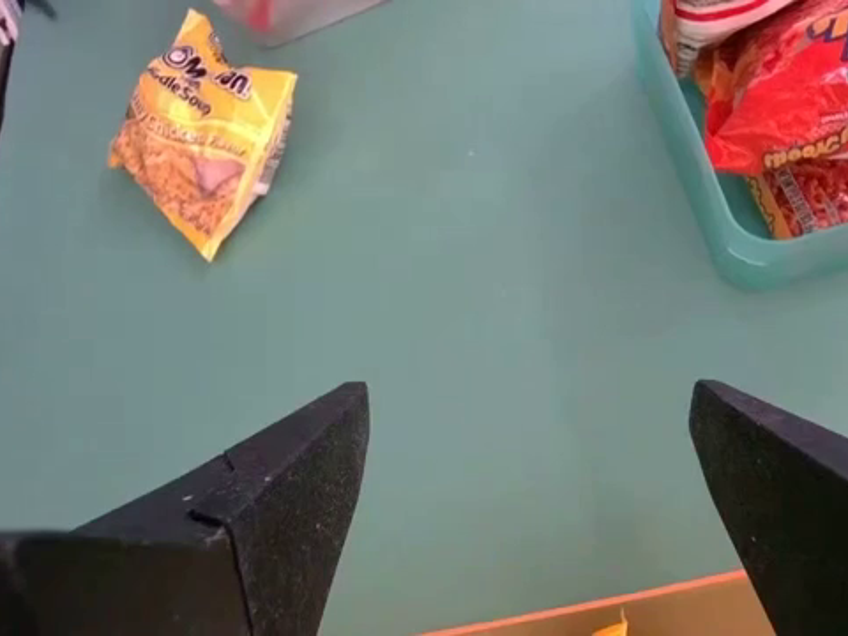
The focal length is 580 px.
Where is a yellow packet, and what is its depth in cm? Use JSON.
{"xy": [204, 129], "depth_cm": 35.2}
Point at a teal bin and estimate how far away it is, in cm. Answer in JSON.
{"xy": [758, 262], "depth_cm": 25.3}
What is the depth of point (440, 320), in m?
0.322
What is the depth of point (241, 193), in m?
0.353
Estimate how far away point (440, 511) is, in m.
0.287
